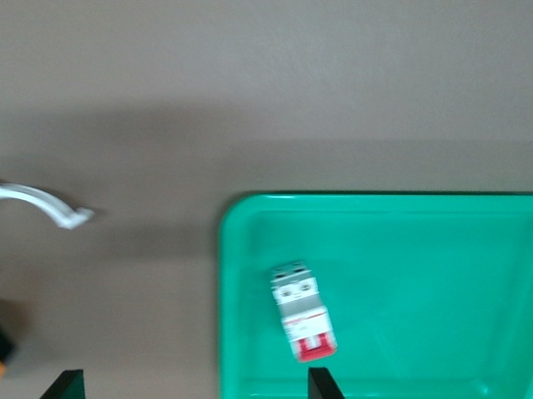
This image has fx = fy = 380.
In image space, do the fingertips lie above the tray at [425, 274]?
no

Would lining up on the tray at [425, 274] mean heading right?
yes

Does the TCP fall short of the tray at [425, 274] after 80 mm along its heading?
yes

